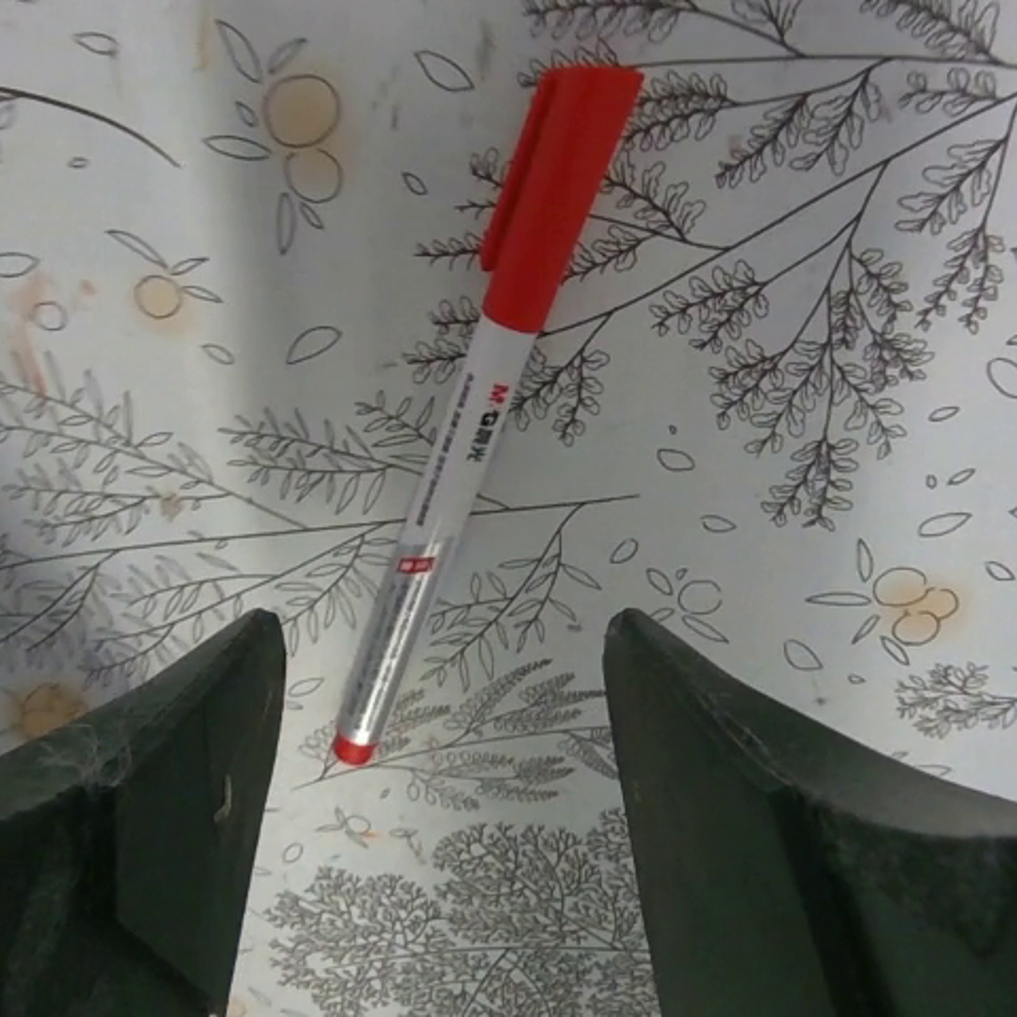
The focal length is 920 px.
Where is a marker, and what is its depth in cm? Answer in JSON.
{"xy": [585, 96], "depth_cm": 13.4}
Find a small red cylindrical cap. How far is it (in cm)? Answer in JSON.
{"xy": [354, 753], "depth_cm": 19.0}
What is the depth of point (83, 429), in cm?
18.0
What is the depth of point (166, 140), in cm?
15.4
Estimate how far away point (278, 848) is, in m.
0.22
